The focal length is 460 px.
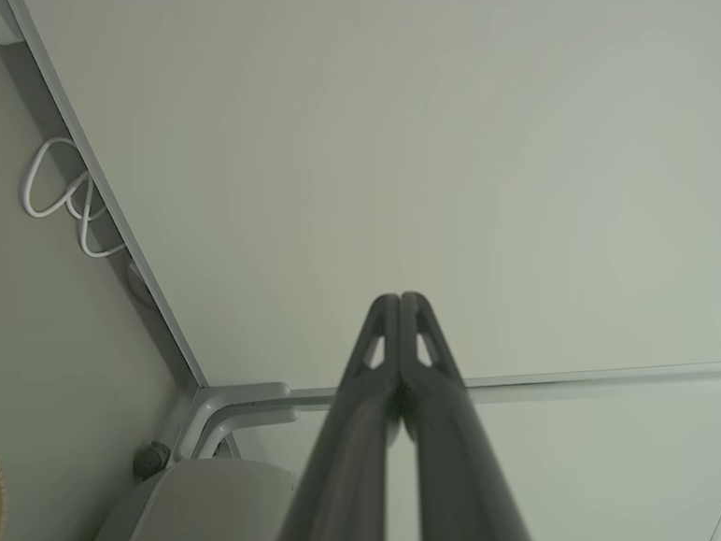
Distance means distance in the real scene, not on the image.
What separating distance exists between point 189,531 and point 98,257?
1.525 feet

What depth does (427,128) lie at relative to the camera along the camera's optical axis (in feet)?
2.095

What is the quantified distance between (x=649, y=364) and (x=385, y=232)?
0.591m

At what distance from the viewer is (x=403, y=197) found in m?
0.700

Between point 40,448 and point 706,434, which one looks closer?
point 40,448

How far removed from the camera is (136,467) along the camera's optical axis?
0.855 meters

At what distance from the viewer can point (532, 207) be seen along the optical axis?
688mm

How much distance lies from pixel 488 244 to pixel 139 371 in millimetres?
679

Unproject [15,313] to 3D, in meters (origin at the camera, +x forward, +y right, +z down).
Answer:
(0.656, -0.461, 0.058)

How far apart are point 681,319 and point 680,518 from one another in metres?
0.732

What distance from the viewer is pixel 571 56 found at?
1.853ft

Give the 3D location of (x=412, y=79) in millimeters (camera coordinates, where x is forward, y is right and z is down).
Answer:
(605, 70, -253)

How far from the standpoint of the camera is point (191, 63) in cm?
62.3

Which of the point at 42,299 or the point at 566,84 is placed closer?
the point at 566,84

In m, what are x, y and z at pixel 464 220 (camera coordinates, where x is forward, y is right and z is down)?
(0.711, 0.166, -0.078)

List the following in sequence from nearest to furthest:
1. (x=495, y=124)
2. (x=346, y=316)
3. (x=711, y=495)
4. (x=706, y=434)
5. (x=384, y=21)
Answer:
(x=384, y=21)
(x=495, y=124)
(x=346, y=316)
(x=706, y=434)
(x=711, y=495)

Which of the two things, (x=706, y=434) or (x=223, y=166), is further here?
(x=706, y=434)

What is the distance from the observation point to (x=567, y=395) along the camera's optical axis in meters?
0.907

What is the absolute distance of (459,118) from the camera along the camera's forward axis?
0.626 meters

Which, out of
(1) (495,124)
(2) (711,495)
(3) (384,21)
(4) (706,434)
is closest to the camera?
(3) (384,21)

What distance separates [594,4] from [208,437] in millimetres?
1022

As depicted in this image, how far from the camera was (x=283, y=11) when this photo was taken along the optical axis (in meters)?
0.578

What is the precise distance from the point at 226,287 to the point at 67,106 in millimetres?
347
